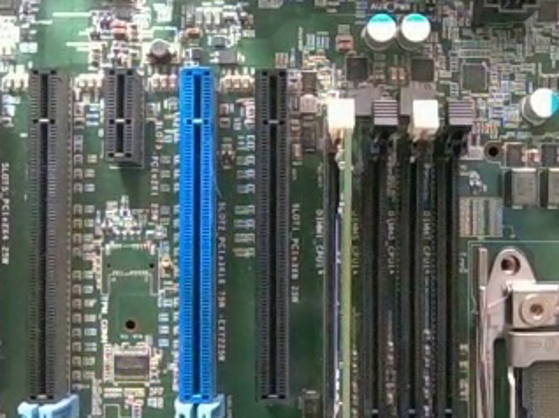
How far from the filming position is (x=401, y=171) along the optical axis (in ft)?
0.64

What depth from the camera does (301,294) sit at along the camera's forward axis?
195 mm

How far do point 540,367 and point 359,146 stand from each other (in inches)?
3.17

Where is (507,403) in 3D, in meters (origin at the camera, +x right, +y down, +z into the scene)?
(0.064, 0.055, 0.190)

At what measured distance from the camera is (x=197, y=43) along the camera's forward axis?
20.1 cm

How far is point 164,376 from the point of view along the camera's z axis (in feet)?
0.64

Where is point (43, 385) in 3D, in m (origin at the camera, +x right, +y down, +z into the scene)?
(-0.064, 0.048, 0.188)

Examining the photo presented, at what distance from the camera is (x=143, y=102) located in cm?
19.9

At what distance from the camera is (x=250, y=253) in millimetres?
196

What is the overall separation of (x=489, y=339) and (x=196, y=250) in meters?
0.09

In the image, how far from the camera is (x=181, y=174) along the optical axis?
0.19m

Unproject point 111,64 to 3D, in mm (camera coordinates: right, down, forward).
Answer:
(-47, -41, 200)

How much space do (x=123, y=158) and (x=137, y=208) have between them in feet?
0.05

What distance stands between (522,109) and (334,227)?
0.06 meters

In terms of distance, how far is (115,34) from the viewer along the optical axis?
0.659 feet

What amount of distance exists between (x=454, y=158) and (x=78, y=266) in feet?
0.36

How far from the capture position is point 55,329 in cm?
19.0

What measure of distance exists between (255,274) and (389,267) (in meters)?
0.04
